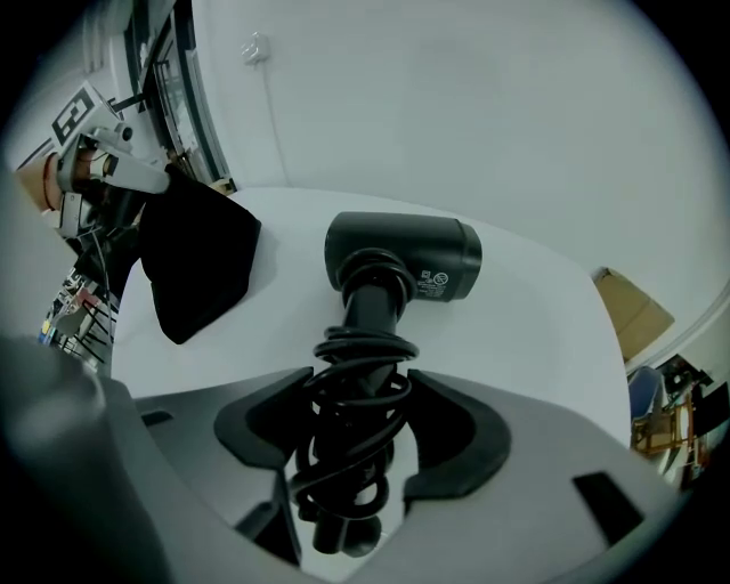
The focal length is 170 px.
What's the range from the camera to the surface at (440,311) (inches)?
Around 6.2 inches.
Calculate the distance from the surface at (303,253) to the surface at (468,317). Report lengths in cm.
Straight line: 21.9 centimetres.
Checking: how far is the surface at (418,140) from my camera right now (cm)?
Around 31.9 centimetres.
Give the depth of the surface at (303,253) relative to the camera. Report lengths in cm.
23.7 centimetres, roughly.
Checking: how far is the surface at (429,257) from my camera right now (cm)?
Roughly 12.9 centimetres from the viewpoint.
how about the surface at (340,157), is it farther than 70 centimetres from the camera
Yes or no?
No.
